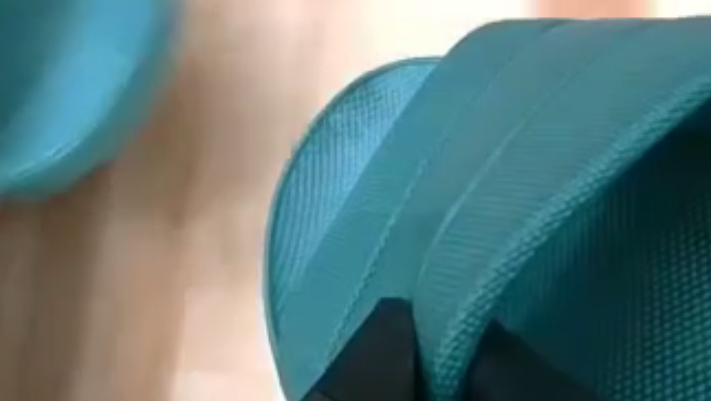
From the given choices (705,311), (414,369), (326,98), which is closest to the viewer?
(414,369)

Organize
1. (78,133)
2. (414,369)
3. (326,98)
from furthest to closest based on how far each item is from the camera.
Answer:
(326,98) > (78,133) > (414,369)

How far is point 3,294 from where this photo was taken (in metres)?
0.325

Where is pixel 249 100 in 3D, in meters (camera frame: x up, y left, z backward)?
(0.043, 0.045, -0.307)

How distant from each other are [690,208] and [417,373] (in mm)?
84

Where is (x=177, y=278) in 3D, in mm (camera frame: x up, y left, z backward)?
(-32, 73, -294)

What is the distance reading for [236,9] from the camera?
324mm

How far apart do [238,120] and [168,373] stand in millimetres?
108

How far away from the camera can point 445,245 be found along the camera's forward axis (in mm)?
98

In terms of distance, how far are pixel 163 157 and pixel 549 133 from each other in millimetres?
245

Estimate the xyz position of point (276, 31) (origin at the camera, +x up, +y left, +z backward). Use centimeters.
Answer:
(7.3, 3.4, -31.3)

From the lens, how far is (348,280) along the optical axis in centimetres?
12.7

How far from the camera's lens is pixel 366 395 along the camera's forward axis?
2.87 inches

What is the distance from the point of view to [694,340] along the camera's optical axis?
5.19 inches

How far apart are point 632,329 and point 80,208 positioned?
26.0 cm

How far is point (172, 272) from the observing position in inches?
11.65

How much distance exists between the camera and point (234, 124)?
30.6cm

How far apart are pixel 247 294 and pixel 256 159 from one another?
5.6 cm

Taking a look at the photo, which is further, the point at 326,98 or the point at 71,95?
the point at 326,98

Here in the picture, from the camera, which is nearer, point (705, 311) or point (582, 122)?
point (582, 122)

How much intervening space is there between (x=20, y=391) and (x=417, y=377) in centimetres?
27.9

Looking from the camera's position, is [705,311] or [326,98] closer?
[705,311]

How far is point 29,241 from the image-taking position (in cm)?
32.9
